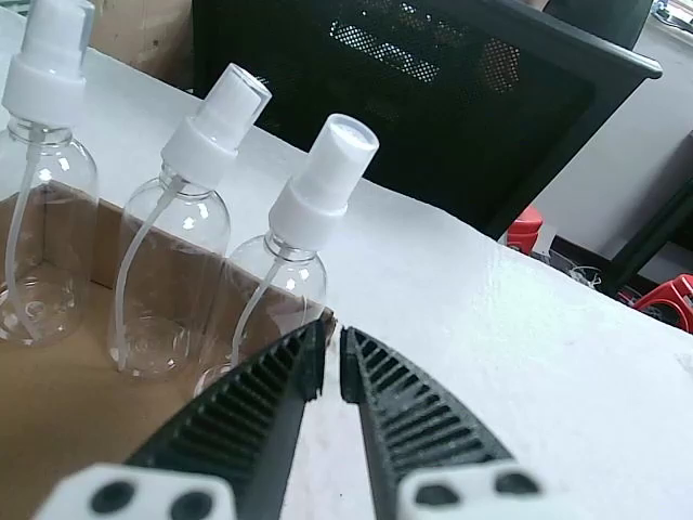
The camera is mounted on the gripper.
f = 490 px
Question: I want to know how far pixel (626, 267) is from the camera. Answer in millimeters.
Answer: 1690 millimeters

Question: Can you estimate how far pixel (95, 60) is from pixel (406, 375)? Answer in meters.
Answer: 0.492 meters

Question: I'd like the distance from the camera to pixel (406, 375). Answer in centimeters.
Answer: 11.3 centimeters

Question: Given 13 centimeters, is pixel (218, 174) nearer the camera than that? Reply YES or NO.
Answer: NO

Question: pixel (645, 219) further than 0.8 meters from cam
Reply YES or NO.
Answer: YES

